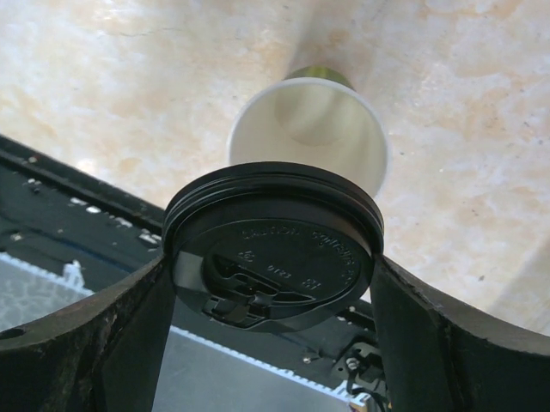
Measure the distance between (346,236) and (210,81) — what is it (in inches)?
8.54

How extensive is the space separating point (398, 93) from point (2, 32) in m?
0.315

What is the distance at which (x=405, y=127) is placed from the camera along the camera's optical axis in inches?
11.53

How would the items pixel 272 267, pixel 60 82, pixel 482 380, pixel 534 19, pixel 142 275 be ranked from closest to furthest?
pixel 482 380 < pixel 142 275 < pixel 272 267 < pixel 534 19 < pixel 60 82

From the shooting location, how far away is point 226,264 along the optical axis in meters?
0.133

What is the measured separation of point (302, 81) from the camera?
18.4 centimetres

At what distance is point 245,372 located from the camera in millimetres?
476

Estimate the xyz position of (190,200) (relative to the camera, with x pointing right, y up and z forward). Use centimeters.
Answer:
(-2.8, 0.2, 12.5)

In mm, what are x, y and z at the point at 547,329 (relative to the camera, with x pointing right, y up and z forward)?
(282, -128, 371)

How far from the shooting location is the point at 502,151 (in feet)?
0.957

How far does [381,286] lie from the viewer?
126mm

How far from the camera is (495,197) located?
1.025 feet

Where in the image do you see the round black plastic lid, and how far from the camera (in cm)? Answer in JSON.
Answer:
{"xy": [271, 249], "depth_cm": 12.7}

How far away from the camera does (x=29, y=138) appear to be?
1.136 feet

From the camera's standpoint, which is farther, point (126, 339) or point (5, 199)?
point (5, 199)

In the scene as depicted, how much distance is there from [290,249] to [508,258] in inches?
12.07

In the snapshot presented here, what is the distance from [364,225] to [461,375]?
2.58 inches
